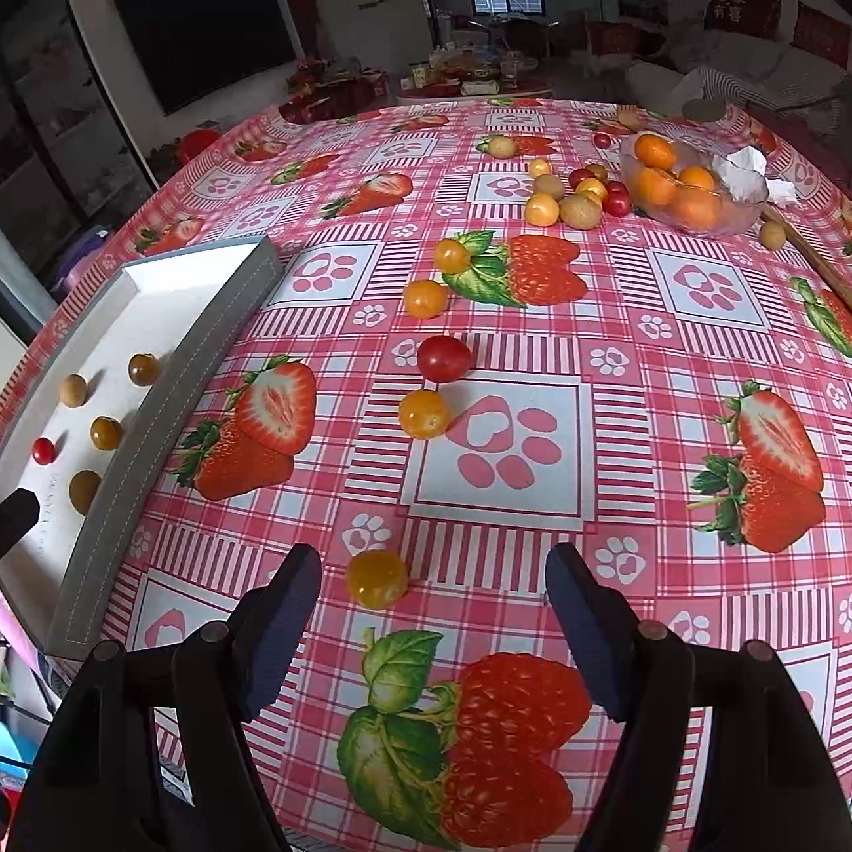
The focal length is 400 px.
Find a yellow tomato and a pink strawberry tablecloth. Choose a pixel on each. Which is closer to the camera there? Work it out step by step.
Yellow tomato: pixel (377, 577), depth ≈ 12.8 cm
Pink strawberry tablecloth: pixel (638, 419), depth ≈ 15.9 cm
Compare the depths: 12.8 < 15.9
Closer: yellow tomato
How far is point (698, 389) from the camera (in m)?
0.162
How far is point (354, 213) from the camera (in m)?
0.285
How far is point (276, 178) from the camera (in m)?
0.391
